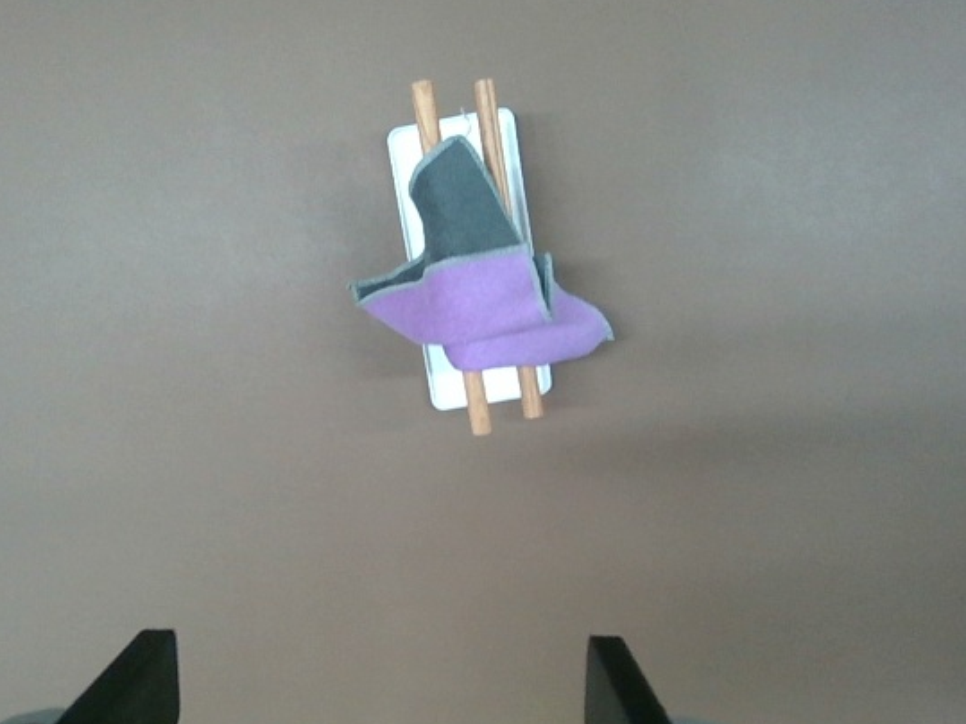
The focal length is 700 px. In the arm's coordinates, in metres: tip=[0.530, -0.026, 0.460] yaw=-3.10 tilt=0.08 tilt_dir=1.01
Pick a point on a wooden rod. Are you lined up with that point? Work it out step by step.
Wooden rod: at (420, 90)
Spot straight below the gripper: (440, 405)
Offset right in the picture: about -0.006 m
Offset up in the picture: about 0.226 m
Picture right, in the arm's axes = (cos(yaw), sin(yaw)) = (cos(-3.10), sin(-3.10)) = (-0.999, -0.042)
Picture up, in the arm's axes = (-sin(yaw), cos(yaw)) = (0.042, -0.999)
Move = offset right * picture right + offset up * picture up = -0.006 * (-0.999, -0.042) + 0.226 * (0.042, -0.999) = (0.015, -0.226) m
Target = tip + move = (0.530, -0.026) + (0.015, -0.226) = (0.545, -0.252) m
Distance to move = sqrt(0.015^2 + (-0.226)^2) = 0.226 m
Lined up (within 0.02 m)? 0.226 >= 0.02, so no
